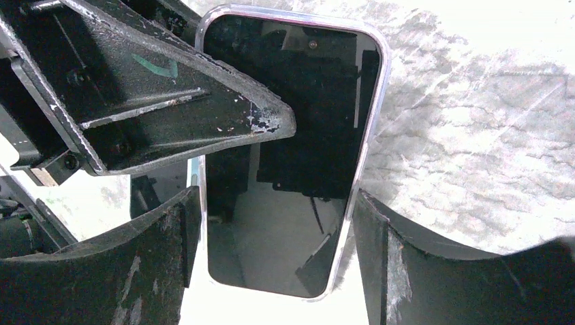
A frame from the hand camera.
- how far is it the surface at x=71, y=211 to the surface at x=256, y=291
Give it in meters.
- Looks like 0.275 m.
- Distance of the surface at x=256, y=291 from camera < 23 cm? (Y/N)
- Y.
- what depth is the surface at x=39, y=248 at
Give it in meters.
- It's roughly 0.342 m from the lens.
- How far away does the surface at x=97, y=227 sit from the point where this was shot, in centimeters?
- The surface at x=97, y=227 sits about 30.3 cm away.
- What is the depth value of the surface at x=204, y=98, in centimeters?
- 11.6 cm.
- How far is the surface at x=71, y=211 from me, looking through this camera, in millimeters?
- 329 mm or so.
